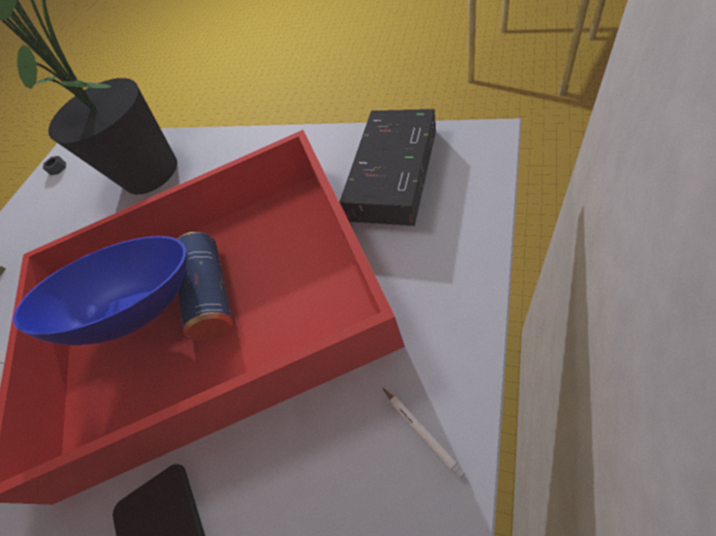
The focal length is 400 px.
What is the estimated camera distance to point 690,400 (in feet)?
0.72

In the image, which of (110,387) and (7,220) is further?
(7,220)

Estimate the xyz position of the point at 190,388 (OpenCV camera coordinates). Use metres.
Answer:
(-0.186, 0.134, 0.437)

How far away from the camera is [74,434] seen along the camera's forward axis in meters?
0.44

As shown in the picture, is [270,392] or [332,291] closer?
[270,392]

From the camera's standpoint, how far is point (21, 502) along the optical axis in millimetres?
373

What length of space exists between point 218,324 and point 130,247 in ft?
0.53

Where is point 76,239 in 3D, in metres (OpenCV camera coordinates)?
(-0.367, -0.037, 0.512)

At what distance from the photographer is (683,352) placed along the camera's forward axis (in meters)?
0.23

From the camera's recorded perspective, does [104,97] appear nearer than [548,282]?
Yes

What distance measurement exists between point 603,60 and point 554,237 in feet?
4.51

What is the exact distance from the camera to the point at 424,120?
0.53 m

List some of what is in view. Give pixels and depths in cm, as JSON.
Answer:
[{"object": "can", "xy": [203, 290], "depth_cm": 44.2}, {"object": "nut", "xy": [54, 165], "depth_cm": 72.4}, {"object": "bowl", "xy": [105, 293], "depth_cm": 47.3}, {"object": "box", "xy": [389, 167], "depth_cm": 50.0}]

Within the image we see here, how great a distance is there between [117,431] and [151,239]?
23.0 centimetres

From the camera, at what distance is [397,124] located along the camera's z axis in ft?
1.77

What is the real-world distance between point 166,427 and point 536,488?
59.9cm

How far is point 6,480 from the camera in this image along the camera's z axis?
1.140 ft

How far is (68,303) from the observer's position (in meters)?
0.45
